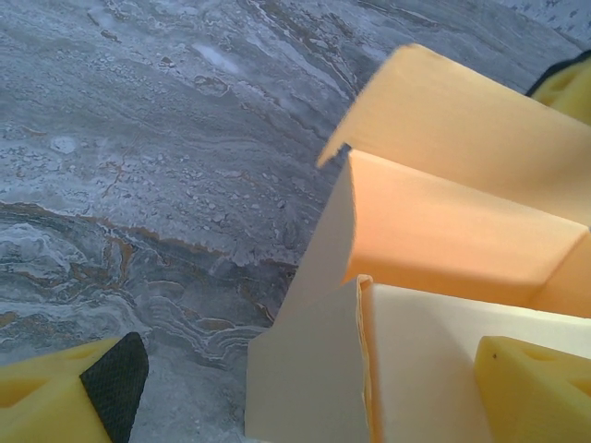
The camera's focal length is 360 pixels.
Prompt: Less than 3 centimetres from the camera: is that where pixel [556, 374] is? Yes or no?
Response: No

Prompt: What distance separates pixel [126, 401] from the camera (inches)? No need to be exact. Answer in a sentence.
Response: Pixel [126, 401] lies at roughly 3 inches from the camera.

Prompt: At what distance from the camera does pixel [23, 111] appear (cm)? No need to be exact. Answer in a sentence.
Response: Along the camera's viewing axis, pixel [23, 111] is 18 centimetres out.

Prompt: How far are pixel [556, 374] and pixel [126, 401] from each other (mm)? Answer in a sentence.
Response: Taking depth into account, pixel [556, 374] and pixel [126, 401] are 93 millimetres apart.

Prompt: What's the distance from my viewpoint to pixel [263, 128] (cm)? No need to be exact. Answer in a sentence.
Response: The range from the camera to pixel [263, 128] is 23 centimetres.

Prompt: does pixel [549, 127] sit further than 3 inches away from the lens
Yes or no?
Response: Yes

